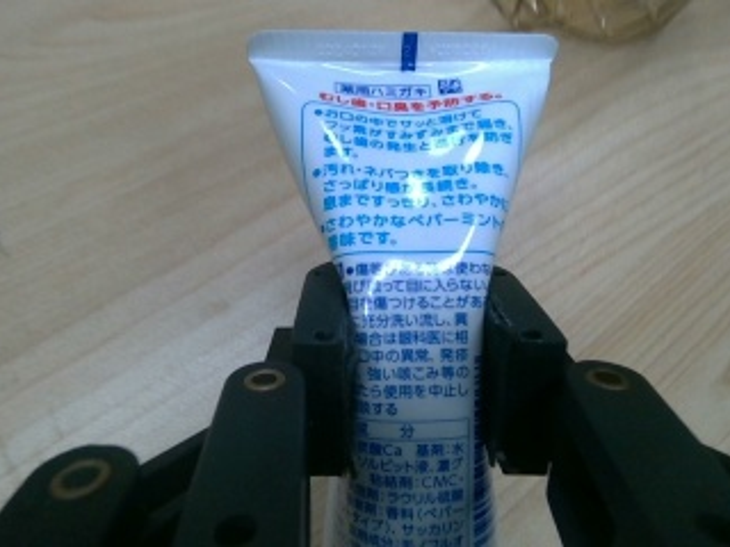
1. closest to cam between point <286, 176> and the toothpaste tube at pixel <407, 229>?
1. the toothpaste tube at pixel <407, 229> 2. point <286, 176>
1
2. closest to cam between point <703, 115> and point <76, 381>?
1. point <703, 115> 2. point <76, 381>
2
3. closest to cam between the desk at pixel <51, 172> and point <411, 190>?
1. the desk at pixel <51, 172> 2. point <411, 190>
2
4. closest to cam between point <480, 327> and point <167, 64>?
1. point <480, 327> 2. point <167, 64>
1
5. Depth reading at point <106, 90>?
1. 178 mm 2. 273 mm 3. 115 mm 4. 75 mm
1
